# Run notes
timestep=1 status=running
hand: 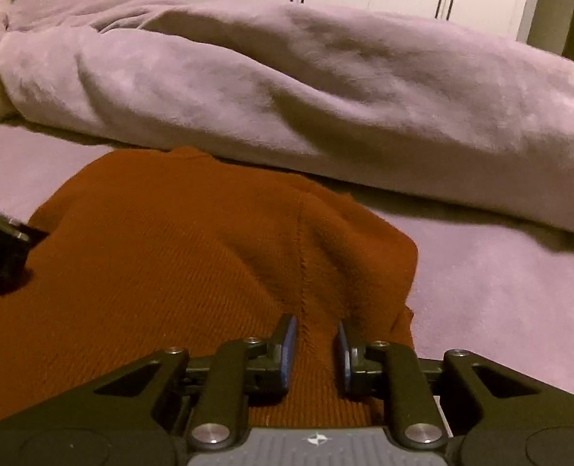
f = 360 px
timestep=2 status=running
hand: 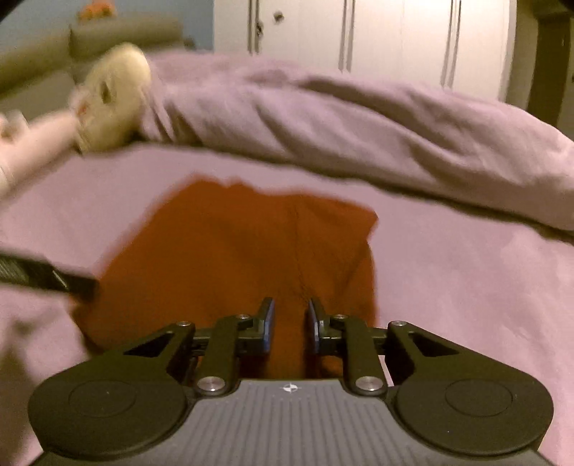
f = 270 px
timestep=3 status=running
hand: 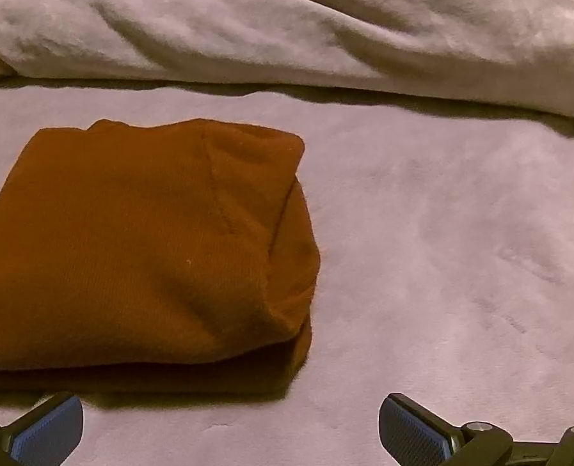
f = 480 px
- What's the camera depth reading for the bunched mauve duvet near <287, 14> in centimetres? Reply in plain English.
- The bunched mauve duvet near <287, 14> sits about 47.5 centimetres away.
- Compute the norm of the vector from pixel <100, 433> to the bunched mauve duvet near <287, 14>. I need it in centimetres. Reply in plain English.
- approx 43.4 centimetres
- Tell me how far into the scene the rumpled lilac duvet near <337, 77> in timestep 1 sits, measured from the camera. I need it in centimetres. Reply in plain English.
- That's 28.6 centimetres.
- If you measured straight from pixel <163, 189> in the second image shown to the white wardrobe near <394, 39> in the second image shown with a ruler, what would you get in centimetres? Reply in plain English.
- That's roughly 198.2 centimetres.
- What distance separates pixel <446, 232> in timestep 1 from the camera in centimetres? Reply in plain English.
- 26.4 centimetres from the camera.
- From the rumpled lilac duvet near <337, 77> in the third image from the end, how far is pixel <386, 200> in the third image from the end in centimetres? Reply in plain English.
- Estimated: 11.5 centimetres.
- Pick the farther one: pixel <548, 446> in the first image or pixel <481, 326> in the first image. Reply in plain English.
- It's pixel <481, 326> in the first image.
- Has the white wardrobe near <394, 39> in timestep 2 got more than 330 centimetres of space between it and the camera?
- No.
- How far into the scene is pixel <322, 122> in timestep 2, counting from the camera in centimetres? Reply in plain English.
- Approximately 41.0 centimetres.
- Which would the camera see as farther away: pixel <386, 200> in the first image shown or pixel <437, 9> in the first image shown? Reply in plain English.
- Pixel <437, 9> in the first image shown is further.
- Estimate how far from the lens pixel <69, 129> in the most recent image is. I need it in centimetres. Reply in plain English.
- Roughly 40.5 centimetres from the viewpoint.
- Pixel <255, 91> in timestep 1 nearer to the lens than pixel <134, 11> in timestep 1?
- Yes.
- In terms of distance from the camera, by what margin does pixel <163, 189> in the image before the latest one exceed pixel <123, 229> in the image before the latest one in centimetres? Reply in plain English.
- Just about 7.4 centimetres.
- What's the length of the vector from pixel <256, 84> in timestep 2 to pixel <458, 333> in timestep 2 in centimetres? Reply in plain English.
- Straight line: 61.1 centimetres.
